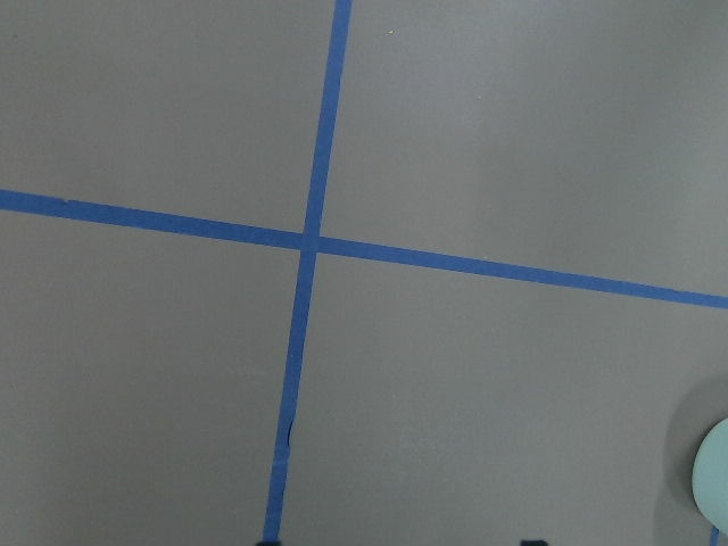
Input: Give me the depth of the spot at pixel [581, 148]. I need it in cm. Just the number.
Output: 38.2
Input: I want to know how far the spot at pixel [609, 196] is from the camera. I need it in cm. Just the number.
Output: 39.4
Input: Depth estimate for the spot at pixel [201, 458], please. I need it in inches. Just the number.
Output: 12.2
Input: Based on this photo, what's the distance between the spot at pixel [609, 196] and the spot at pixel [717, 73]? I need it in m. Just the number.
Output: 0.145
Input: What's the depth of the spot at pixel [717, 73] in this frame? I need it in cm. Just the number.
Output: 41.9
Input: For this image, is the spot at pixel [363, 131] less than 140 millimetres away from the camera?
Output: No.
